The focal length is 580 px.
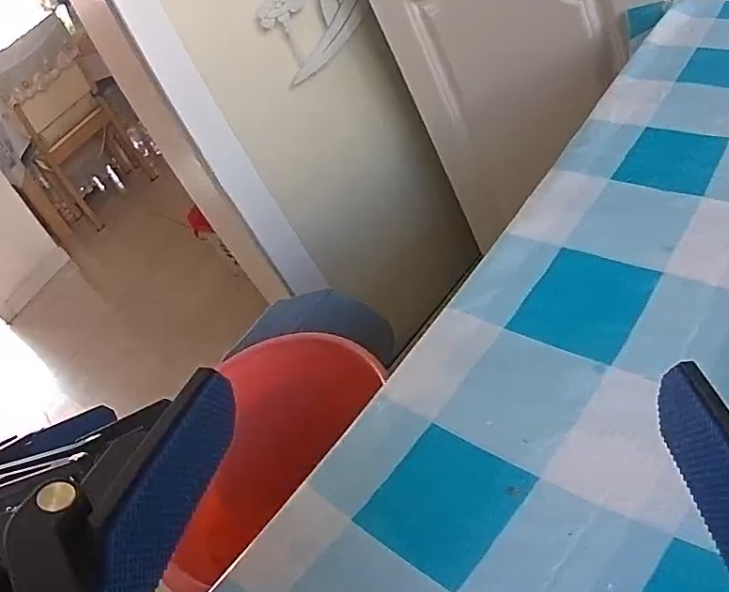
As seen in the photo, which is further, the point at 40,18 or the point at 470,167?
the point at 40,18

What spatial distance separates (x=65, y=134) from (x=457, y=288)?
6.725 feet

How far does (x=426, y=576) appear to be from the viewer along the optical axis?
0.200 m

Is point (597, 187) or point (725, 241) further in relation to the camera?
point (597, 187)

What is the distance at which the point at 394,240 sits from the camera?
3.160 feet

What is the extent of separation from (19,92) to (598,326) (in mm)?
2465

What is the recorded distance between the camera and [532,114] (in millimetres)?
654

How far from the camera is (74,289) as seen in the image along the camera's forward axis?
215.4 centimetres

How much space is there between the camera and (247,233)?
2.541ft

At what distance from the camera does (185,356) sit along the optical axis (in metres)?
1.483

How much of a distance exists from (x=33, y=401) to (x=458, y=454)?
1.910 metres

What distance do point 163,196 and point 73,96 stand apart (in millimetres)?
634

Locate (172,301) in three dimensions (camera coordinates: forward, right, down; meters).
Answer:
(1.708, -0.589, 0.029)

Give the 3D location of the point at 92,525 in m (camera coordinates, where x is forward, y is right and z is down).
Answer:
(0.075, -0.041, 0.035)

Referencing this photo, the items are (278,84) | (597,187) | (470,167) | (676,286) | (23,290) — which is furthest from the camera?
(23,290)

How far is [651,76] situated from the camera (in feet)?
1.142

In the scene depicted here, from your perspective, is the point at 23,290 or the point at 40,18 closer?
the point at 40,18

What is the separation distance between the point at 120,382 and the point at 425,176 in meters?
1.090

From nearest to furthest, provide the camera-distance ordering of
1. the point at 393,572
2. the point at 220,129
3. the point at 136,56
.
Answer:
the point at 393,572, the point at 136,56, the point at 220,129

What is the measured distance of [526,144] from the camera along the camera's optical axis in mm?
698

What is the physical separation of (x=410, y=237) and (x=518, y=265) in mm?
700

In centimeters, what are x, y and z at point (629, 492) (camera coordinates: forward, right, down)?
(18.6, 9.2, 7.4)

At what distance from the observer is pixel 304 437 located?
0.533m
